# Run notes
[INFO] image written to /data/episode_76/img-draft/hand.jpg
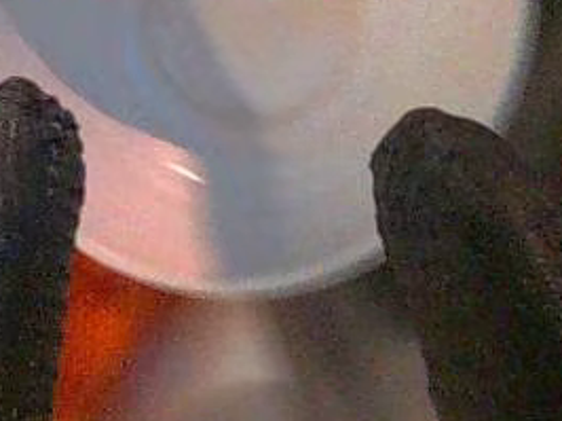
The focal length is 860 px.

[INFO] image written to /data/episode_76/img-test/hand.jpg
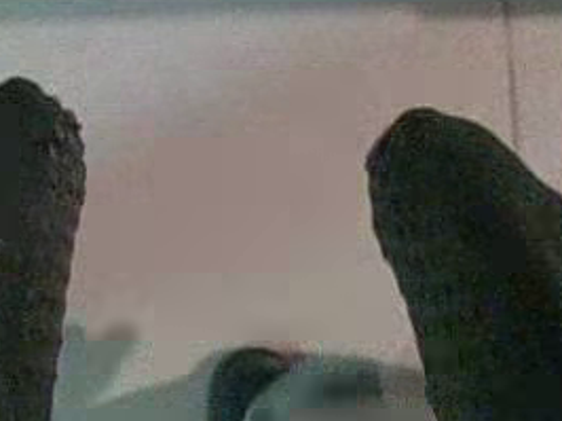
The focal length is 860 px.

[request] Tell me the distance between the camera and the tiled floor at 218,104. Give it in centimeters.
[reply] 63.0
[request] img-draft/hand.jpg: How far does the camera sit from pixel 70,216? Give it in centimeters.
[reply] 9.3
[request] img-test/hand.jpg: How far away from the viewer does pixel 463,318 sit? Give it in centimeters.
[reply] 8.5
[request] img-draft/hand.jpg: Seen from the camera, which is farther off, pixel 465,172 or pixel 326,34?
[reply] pixel 326,34
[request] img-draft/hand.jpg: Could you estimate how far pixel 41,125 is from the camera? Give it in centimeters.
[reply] 9.0
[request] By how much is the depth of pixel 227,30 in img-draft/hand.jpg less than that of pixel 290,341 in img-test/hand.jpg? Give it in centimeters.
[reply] 36.6
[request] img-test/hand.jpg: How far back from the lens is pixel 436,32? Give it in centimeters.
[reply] 64.0
